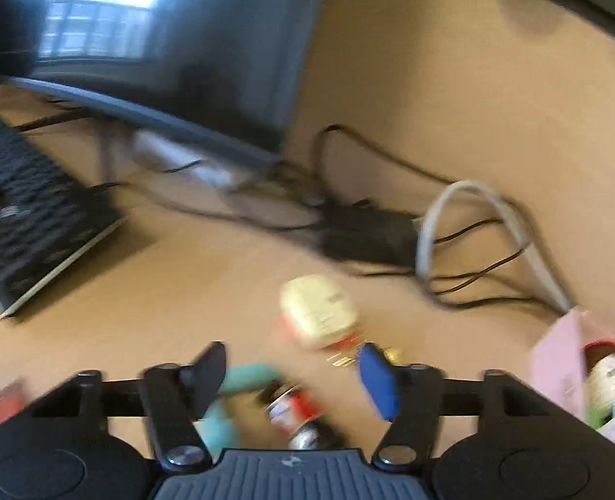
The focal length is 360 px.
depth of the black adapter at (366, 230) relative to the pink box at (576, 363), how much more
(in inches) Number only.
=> 4.9
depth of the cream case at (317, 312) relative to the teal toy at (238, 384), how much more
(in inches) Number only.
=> 1.6
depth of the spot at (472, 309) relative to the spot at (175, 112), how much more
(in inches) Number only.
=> 1.9
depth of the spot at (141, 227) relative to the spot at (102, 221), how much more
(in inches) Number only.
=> 2.4
